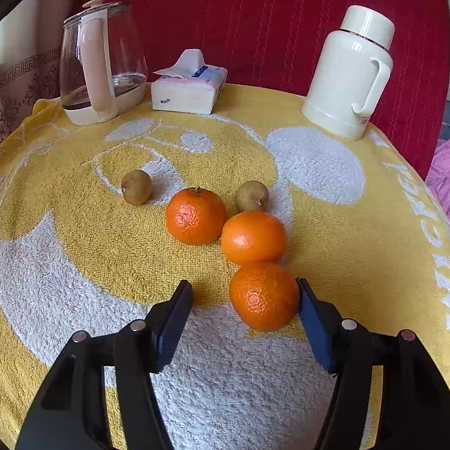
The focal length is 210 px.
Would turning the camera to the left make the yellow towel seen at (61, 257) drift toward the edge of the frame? no
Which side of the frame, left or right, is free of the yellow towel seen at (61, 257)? right
